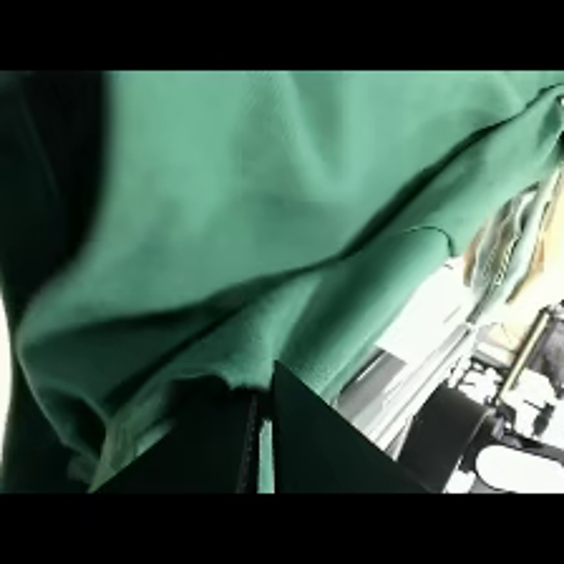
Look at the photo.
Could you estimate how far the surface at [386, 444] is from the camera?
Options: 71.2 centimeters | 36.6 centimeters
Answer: 71.2 centimeters
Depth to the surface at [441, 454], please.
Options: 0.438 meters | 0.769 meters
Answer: 0.769 meters
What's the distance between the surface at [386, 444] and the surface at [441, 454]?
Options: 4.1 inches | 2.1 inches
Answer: 4.1 inches
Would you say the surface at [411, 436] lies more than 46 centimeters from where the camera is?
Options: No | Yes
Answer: Yes
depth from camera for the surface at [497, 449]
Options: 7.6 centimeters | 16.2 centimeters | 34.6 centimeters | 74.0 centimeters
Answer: 74.0 centimeters
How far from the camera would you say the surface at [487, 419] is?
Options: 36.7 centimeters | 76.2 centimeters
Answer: 76.2 centimeters
